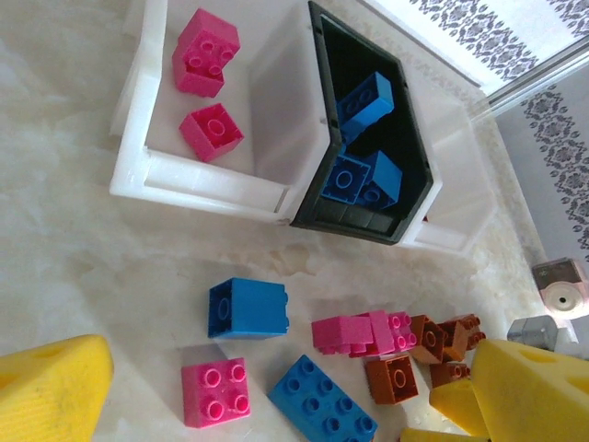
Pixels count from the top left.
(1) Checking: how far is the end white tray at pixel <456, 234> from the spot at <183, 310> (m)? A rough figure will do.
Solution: 0.29
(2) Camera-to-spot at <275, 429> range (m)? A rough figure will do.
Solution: 0.23
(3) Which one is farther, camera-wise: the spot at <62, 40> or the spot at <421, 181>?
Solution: spot at <421, 181>
